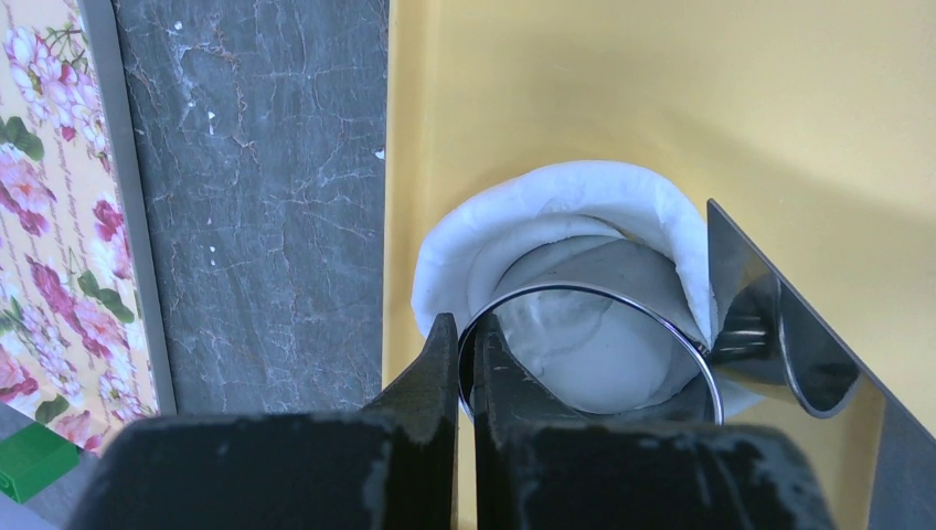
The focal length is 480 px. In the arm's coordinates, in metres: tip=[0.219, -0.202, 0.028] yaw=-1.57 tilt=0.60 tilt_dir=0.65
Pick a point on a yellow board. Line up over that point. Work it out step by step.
Yellow board: pixel (765, 98)
Where the gripper would land: (492, 298)
Error right in the image: about 0.070 m
Error up in the image: about 0.067 m
Image right, in the arm's axes = (cos(yaw), sin(yaw)) = (cos(-1.57), sin(-1.57)) = (0.001, -1.000)
Image up, in the arm's axes = (-sin(yaw), cos(yaw)) = (1.000, 0.001)
Move = error right * image right + error up * image up = 0.070 * (0.001, -1.000) + 0.067 * (1.000, 0.001) = (0.067, -0.070) m
Goal = tip + move = (0.219, -0.202) + (0.067, -0.070) = (0.286, -0.272) m
Length of the move = sqrt(0.067^2 + (-0.070)^2) = 0.097 m
Lined up to begin with (within 0.02 m)? 0.097 >= 0.02, so no
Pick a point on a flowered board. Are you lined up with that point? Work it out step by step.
Flowered board: pixel (76, 370)
Where the gripper would land: (492, 298)
Error right in the image: about -0.276 m
Error up in the image: about -0.101 m
Image right, in the arm's axes = (cos(yaw), sin(yaw)) = (cos(-1.57), sin(-1.57)) = (0.001, -1.000)
Image up, in the arm's axes = (-sin(yaw), cos(yaw)) = (1.000, 0.001)
Move = error right * image right + error up * image up = -0.276 * (0.001, -1.000) + (-0.101) * (1.000, 0.001) = (-0.101, 0.276) m
Goal = tip + move = (0.219, -0.202) + (-0.101, 0.276) = (0.118, 0.074) m
Length of the move = sqrt((-0.101)^2 + 0.276^2) = 0.294 m
Lined up (within 0.02 m)? 0.294 >= 0.02, so no
